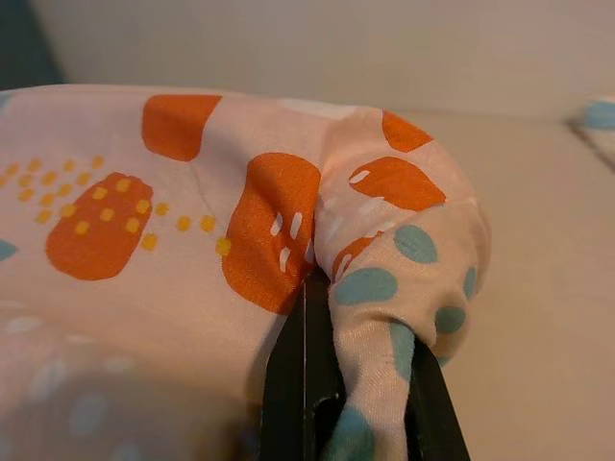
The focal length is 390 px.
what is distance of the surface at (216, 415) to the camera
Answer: About 7.9 centimetres.
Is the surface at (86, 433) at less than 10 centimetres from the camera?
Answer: Yes.
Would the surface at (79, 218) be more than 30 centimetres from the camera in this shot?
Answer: No.
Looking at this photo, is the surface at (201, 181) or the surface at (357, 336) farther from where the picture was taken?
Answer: The surface at (201, 181).
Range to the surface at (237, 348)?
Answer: About 9.3 centimetres.
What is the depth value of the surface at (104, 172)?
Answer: About 13.9 centimetres.
